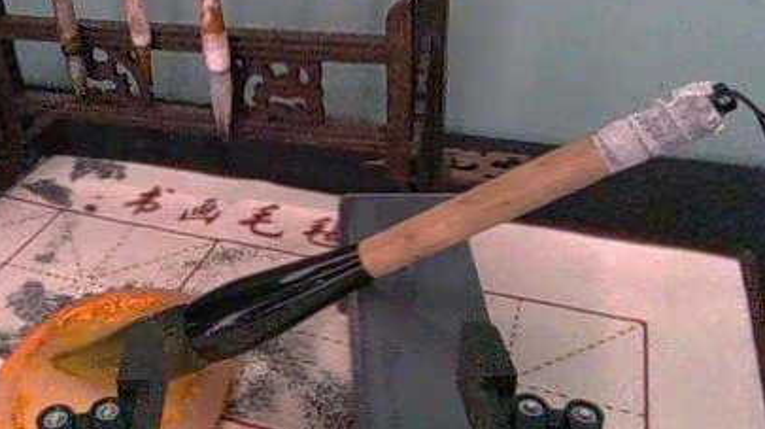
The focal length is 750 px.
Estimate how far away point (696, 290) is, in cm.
32.1
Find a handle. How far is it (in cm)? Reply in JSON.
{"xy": [680, 120], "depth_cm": 20.2}
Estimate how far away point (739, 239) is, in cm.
35.1
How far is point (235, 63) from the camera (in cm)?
36.0
